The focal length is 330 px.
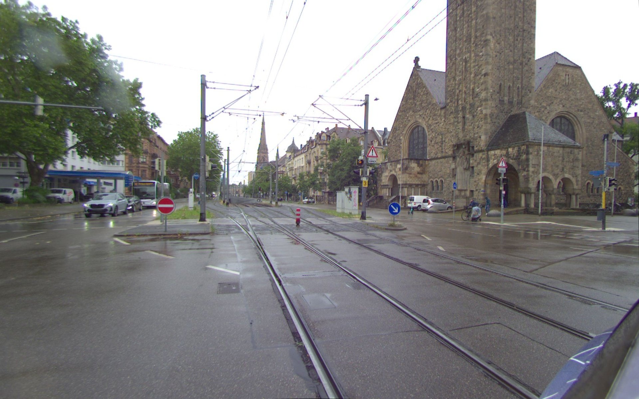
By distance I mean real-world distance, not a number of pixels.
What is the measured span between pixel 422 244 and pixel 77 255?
951 cm

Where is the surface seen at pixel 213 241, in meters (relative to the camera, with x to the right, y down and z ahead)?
(-3.24, 1.42, 10.50)

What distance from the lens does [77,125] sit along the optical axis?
33.4 metres

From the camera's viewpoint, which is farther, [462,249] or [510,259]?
[462,249]

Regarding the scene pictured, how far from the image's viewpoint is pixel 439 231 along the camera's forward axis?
14597 millimetres

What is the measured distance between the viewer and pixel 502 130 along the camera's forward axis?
3636 cm

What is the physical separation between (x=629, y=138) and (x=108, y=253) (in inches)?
3351

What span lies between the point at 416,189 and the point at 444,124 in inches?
362

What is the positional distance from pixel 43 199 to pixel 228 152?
19.9 m

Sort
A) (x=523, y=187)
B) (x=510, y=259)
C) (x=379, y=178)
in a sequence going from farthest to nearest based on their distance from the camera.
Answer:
(x=379, y=178) → (x=523, y=187) → (x=510, y=259)

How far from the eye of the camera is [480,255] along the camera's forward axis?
27.7 feet

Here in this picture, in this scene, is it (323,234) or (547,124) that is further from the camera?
(547,124)

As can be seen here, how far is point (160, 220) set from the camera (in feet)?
55.5

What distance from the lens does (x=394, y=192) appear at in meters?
52.1

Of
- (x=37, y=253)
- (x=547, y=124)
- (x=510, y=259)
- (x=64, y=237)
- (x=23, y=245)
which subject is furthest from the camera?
(x=547, y=124)

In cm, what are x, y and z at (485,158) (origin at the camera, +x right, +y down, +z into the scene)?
(1891, -400, 3670)

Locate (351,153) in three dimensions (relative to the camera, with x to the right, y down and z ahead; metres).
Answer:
(6.47, -7.21, 59.18)

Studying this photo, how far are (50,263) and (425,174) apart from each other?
44694mm

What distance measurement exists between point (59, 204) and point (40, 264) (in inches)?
1549

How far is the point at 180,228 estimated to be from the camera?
13523 millimetres

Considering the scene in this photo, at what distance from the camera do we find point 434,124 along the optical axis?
151ft

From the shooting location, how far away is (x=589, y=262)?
7859 mm
